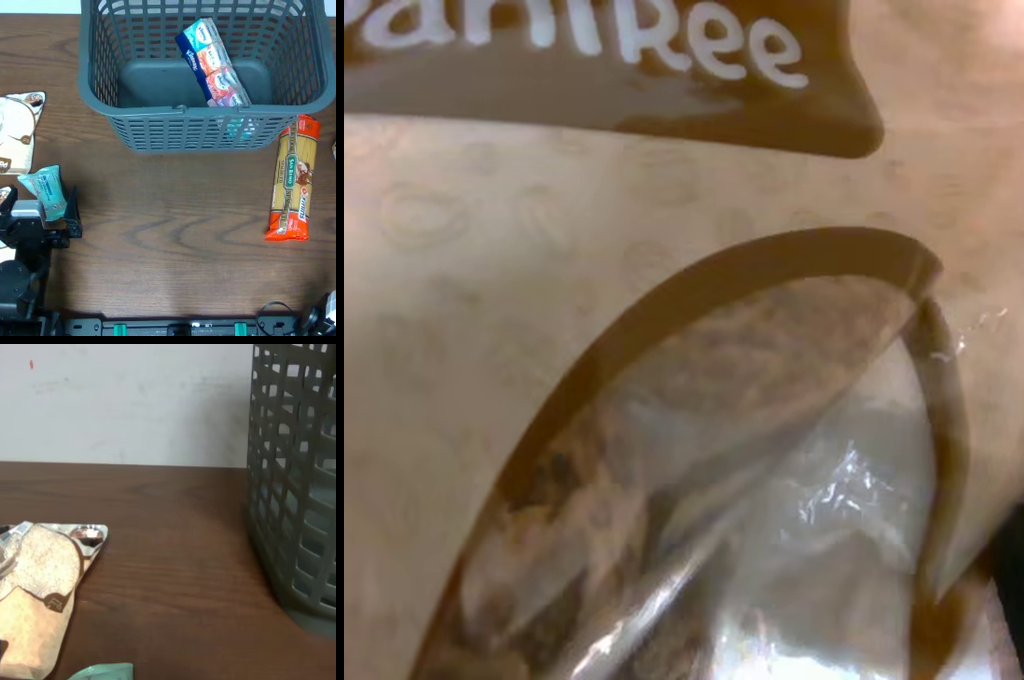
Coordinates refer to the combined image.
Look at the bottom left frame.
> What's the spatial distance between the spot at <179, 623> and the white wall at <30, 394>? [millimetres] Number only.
449
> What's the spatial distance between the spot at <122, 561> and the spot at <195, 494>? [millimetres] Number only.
195
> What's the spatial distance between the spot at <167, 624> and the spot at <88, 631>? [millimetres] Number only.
72
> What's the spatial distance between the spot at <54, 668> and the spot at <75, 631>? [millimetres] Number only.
38
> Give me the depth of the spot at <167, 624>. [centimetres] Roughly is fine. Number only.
31
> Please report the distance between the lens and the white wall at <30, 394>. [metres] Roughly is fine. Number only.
0.55
